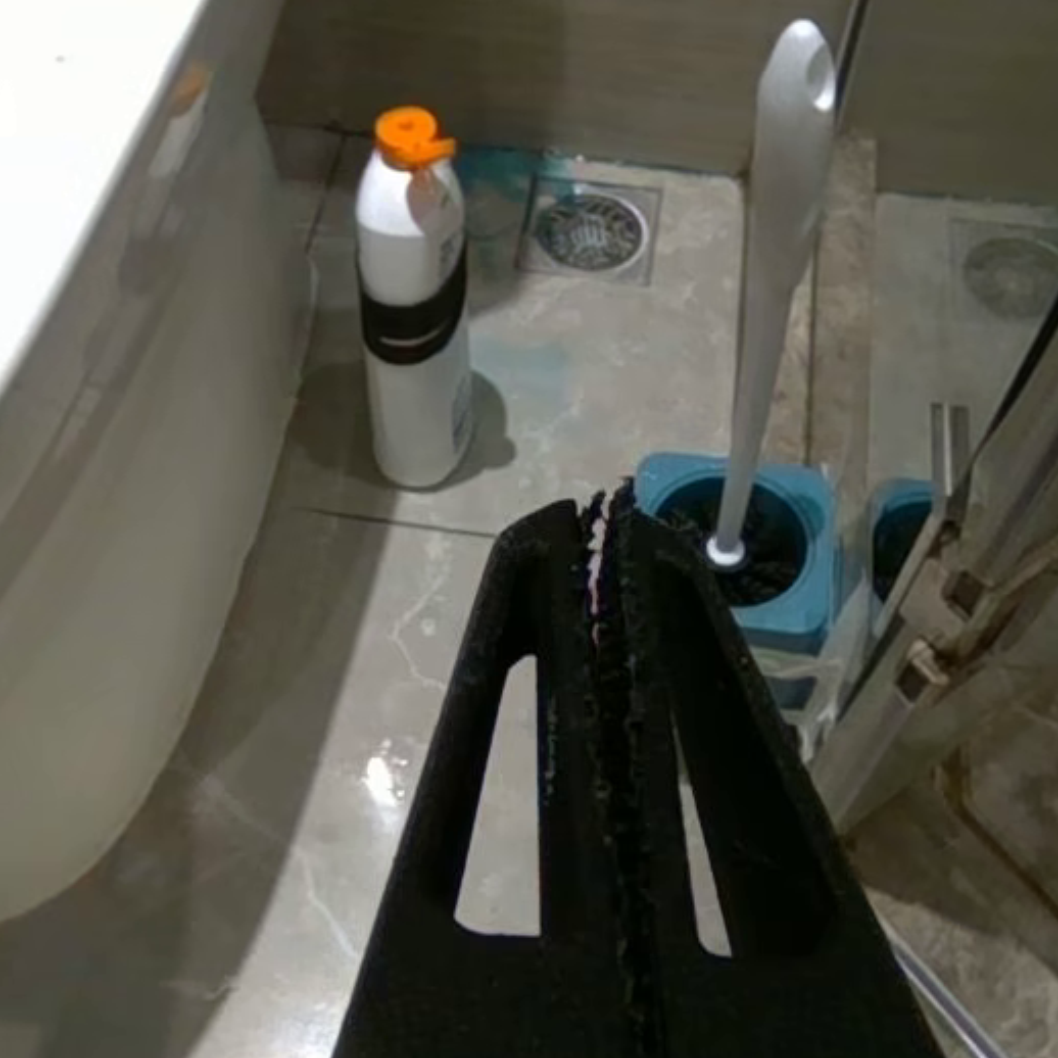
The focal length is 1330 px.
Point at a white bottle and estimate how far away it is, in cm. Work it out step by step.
Pixel: (413, 260)
Opposite edges: (359, 299), (463, 294)
Size in the image = √((463 - 359)² + (299 - 294)²) = 104 px
True size ≈ 5.8 cm
Distance from the camera = focal length · true size / size in the image = 1330 · 5.8 / 104 = 74.2 cm
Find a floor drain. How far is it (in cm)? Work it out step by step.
Pixel: (593, 225)
Opposite edges: (534, 232), (644, 232)
Size in the image = 644 - 534 = 110 px
True size ≈ 8.4 cm
Distance from the camera = focal length · true size / size in the image = 1330 · 8.4 / 110 = 101.6 cm
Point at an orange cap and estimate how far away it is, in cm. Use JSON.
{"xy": [403, 133], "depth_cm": 67.0}
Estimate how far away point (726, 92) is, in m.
0.969
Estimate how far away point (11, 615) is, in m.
0.541
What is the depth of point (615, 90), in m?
0.989
